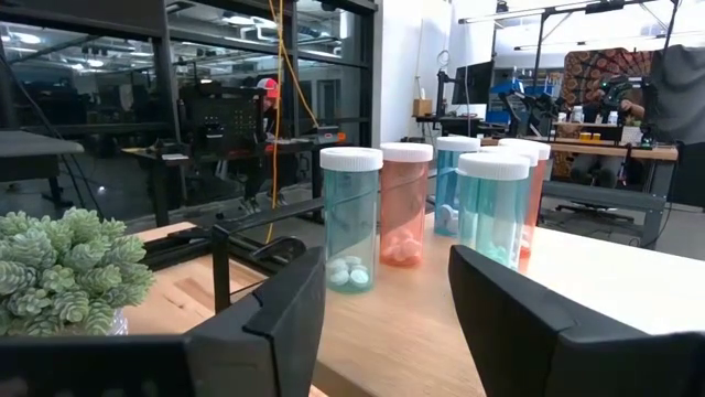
If the image is turned a quarter turn clockwise, does the bushy green plant end up higher or lower than the pink bottle at (408, 156)?
1: lower
2: higher
Answer:
2
From the camera's viewpoint, would 'go right of the pink bottle at (408, 156)' be a good hint for finding the bushy green plant?
1: yes
2: no
Answer:
2
Suppose a cable pulls the bushy green plant and the pink bottle at (408, 156) toward the lens at the same speed. Does the pink bottle at (408, 156) arrive first?
1: no
2: yes
Answer:
2
